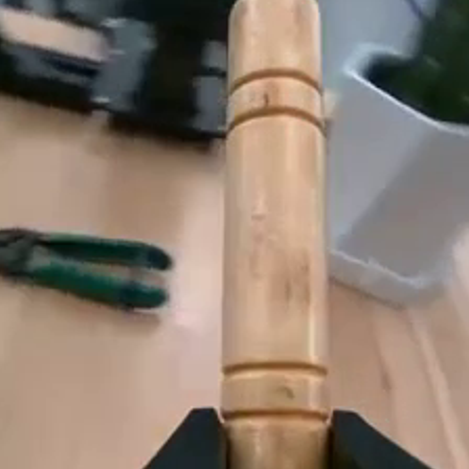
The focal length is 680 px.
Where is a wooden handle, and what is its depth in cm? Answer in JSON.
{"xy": [275, 285], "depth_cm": 10.5}
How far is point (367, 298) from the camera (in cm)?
50.5
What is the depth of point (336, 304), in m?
0.49
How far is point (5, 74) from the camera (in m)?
0.58
